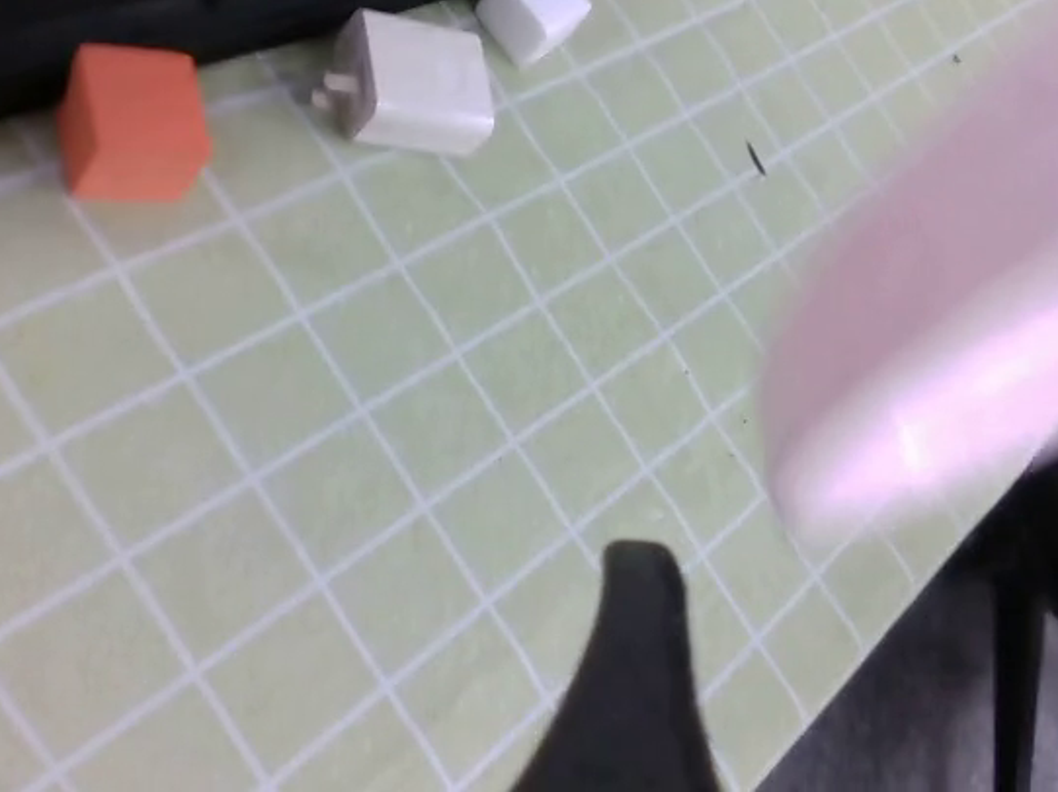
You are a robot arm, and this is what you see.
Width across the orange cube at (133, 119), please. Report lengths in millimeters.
48 mm

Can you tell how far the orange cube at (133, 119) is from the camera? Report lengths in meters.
0.368 m

